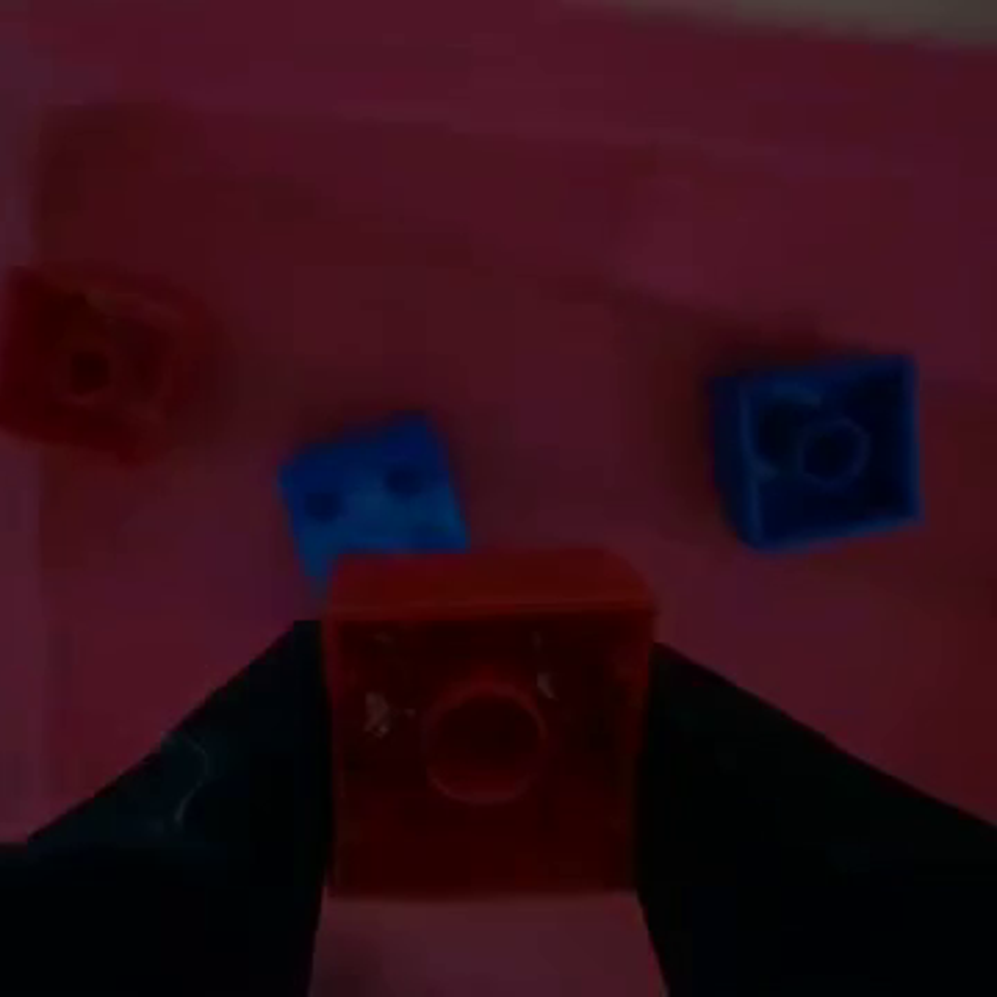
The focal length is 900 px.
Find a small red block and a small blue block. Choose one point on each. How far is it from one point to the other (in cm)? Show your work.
Small red block: pixel (488, 646), depth ~ 8.3 cm
Small blue block: pixel (815, 425), depth ~ 17.1 cm
Offset in the image plane ~ 7.7 cm
Depth offset = 17.1 - 8.3 = 8.8 cm
Total distance = sqrt(offset in the image plane**2 + depth offset**2) = sqrt(7.7**2 + 8.8**2) = 11.7 cm
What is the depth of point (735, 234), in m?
0.177
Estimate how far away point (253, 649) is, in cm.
20.5
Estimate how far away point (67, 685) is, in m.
0.208
